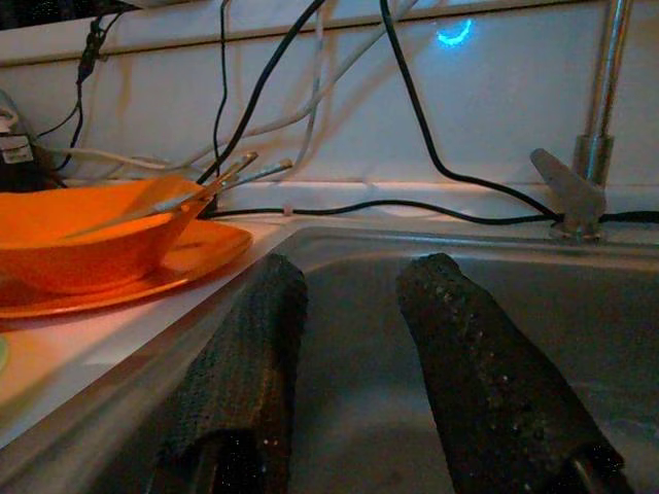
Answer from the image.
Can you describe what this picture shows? Two dark, textured gripper fingers reach over a metal sink, with an orange bowl on an orange plate to the left and black and white cables along the wall behind.
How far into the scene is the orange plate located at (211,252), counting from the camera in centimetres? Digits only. 33.7
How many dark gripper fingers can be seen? Two gripper fingers can be seen.
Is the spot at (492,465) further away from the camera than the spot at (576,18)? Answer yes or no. no
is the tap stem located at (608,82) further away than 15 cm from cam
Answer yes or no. yes
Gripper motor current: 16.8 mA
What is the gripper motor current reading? 16.8 mA
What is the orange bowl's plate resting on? It is resting on a light-coloured counter.
